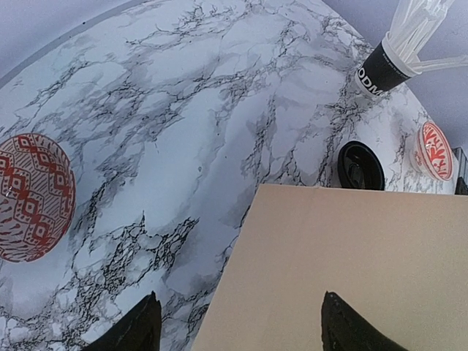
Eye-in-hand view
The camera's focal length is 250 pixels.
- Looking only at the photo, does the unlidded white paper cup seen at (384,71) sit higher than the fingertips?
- Yes
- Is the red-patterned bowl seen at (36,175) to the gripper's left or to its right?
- Left
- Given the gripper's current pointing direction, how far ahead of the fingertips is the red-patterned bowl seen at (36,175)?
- 12.0 centimetres
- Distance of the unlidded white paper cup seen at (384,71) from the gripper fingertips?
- 41.1 centimetres
